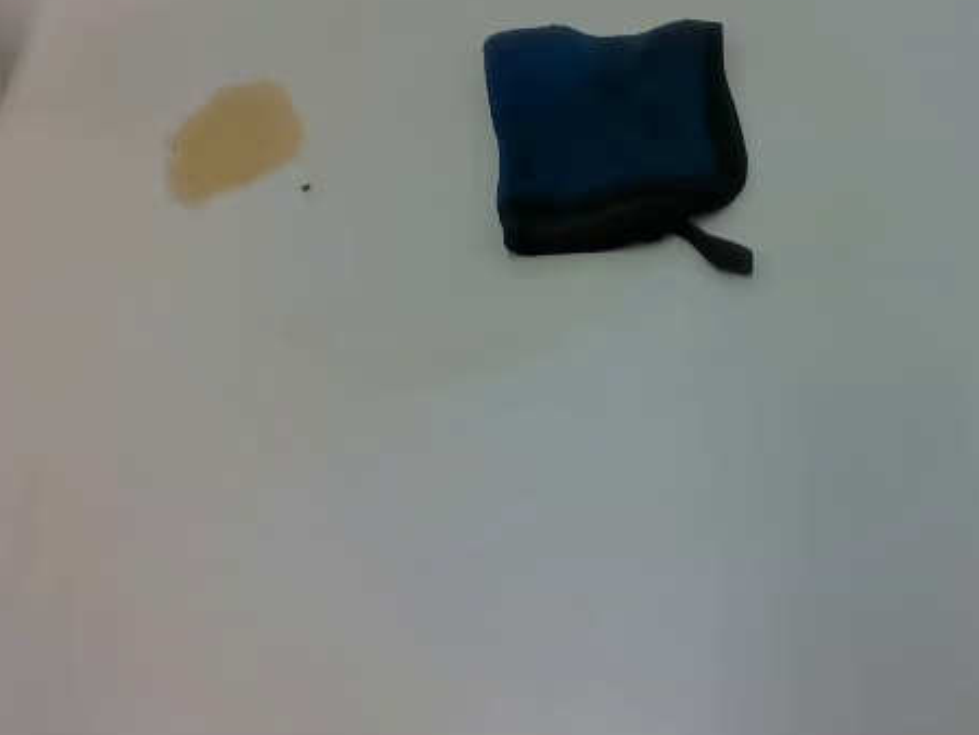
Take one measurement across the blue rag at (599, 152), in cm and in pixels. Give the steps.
Actual span ~ 10.6 cm
Edge pixels: (499, 159), (745, 144)
Span in pixels = sqrt((745 - 499)**2 + (159 - 144)**2) = 246 px
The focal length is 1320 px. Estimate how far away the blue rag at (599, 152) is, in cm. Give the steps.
Distance = focal length * actual span / span in pixels = 1320 * 10.6 / 246 = 56.9 cm
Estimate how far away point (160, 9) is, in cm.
65.3
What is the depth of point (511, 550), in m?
0.49
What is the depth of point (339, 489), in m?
0.51
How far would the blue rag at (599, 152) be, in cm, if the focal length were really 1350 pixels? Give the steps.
Distance = focal length * actual span / span in pixels = 1350 * 10.6 / 246 = 58.2 cm
